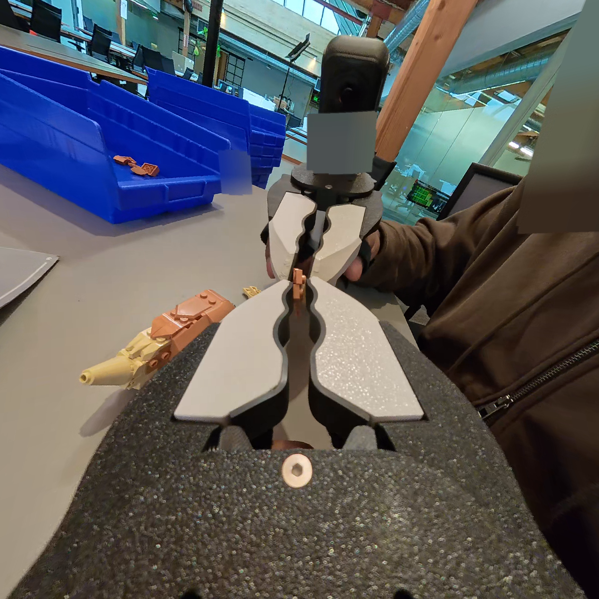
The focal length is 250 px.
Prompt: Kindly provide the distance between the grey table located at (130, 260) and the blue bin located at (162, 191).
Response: 4.1 in.

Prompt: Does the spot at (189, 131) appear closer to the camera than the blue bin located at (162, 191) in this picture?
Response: No.

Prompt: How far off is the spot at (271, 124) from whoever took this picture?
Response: 28.9 in.

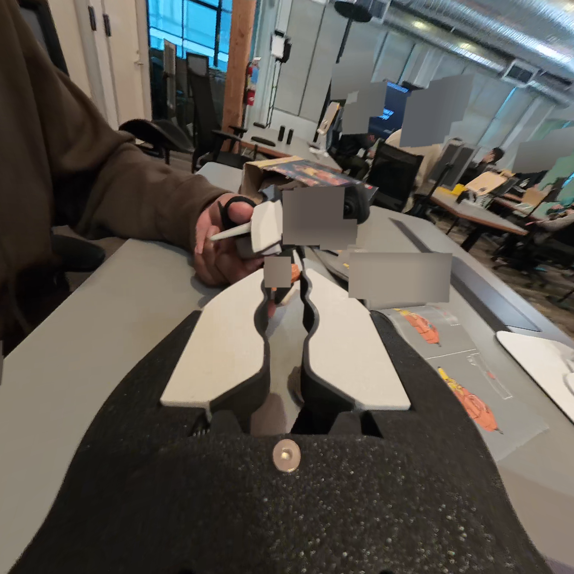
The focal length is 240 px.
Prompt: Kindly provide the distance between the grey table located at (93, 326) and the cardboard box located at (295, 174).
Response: 18.5 in.

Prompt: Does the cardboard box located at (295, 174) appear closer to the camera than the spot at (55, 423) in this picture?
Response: No.

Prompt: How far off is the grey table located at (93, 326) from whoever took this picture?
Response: 8.4 in.

